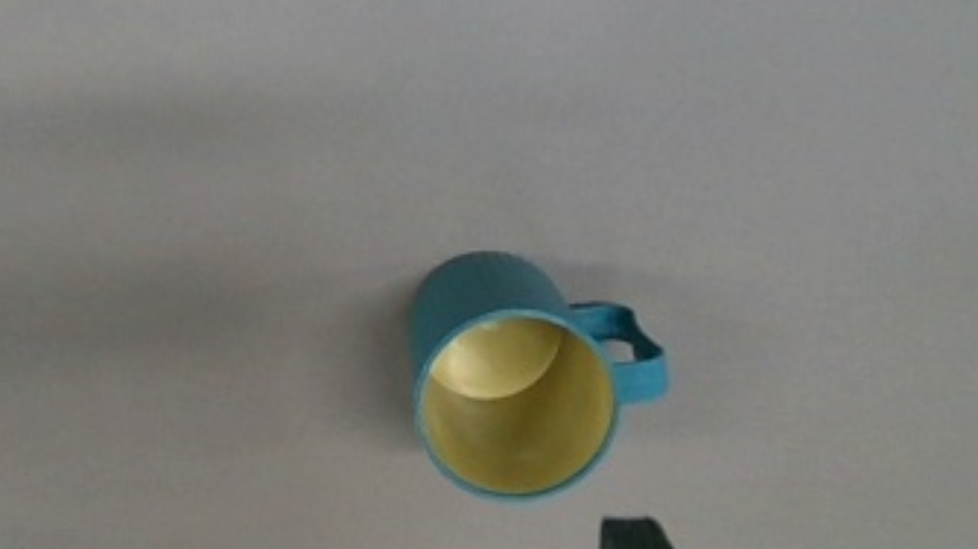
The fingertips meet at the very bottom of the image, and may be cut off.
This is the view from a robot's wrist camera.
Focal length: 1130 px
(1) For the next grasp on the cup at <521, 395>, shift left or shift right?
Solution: right
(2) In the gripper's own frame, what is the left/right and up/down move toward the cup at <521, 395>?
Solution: right by 99 millimetres / down by 108 millimetres
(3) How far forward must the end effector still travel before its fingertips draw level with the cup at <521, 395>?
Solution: 359 millimetres
